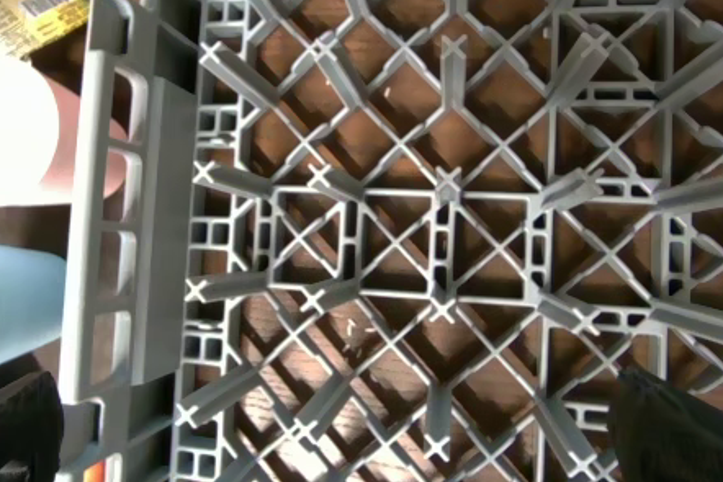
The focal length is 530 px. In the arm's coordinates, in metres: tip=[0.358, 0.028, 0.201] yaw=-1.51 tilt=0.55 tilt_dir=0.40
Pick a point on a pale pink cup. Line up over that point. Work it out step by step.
Pale pink cup: pixel (5, 111)
Where the gripper would land: (413, 318)
Error right in the picture ≈ -0.197 m
Error up in the picture ≈ 0.103 m
Picture right, in the arm's axes = (cos(yaw), sin(yaw)) = (cos(-1.51), sin(-1.51)) = (0.061, -0.998)
Picture up, in the arm's axes = (-sin(yaw), cos(yaw)) = (0.998, 0.061)
Move = error right × picture right + error up × picture up = -0.197 × (0.061, -0.998) + 0.103 × (0.998, 0.061) = (0.091, 0.203) m
Target = tip + move = (0.358, 0.028) + (0.091, 0.203) = (0.449, 0.231) m
Length of the move = √(0.091² + 0.203²) = 0.222 m
Lined up before the move (within 0.02 m)? 0.222 ≥ 0.02, so no
